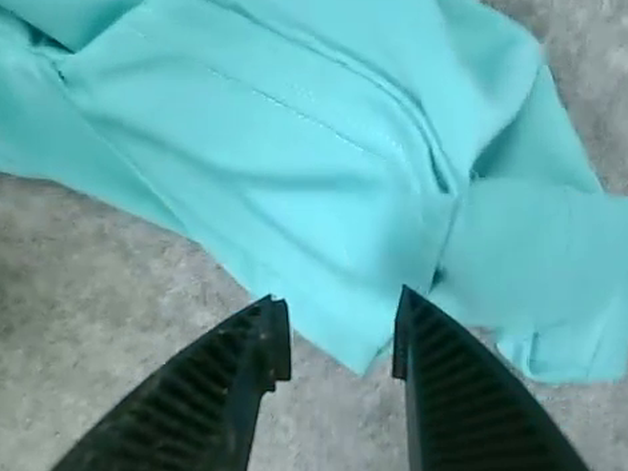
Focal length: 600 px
The estimated depth of the surface at [607, 407] from the camera is 24.3 cm.
Relative to the surface at [170, 238], the surface at [602, 450] is further back by 3.4 cm.
The surface at [96, 274] has a depth from the camera of 22.2 cm.
The surface at [568, 68] is farther from the camera than the surface at [72, 462] by 10.9 cm.
The range from the camera to the surface at [90, 422] is 24.4 cm.
